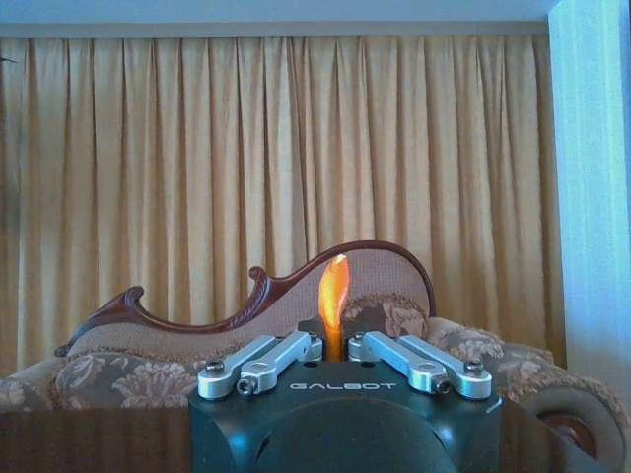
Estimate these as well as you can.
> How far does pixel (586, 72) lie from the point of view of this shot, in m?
~1.74 metres
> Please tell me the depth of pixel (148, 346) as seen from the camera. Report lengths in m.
~1.63 metres
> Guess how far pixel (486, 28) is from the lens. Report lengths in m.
~2.32 metres
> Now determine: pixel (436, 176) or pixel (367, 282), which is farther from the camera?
pixel (436, 176)
